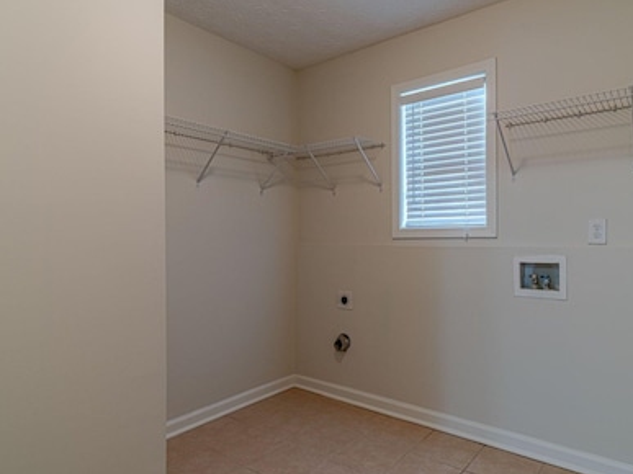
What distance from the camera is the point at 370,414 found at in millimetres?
2535

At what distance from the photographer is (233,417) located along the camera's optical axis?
257 cm

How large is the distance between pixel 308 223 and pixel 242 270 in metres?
0.61

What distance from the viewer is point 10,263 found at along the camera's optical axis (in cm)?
137

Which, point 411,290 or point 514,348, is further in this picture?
point 411,290

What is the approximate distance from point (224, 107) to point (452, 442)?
241 cm

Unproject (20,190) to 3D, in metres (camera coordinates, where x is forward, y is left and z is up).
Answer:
(1.39, 0.93, 0.15)

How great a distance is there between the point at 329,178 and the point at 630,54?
1.82 meters

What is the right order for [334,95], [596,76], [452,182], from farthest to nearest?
[334,95]
[452,182]
[596,76]

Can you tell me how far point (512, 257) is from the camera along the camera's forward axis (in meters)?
2.03

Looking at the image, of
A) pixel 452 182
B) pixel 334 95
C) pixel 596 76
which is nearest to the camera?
pixel 596 76

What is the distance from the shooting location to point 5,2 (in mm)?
1368

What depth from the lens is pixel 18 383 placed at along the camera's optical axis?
139cm

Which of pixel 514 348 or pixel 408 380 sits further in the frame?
pixel 408 380

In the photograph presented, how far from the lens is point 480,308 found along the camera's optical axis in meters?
2.14

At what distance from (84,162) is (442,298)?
185 centimetres

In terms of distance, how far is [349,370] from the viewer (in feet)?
9.01

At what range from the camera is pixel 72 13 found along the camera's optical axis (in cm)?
151

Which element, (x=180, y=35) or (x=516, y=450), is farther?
(x=180, y=35)

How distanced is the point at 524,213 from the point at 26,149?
82.8 inches

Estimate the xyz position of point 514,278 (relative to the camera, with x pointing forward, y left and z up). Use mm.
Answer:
(2021, -1046, -220)

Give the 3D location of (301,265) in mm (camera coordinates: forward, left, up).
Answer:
(3078, 91, -219)

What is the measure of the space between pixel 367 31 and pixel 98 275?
6.59ft
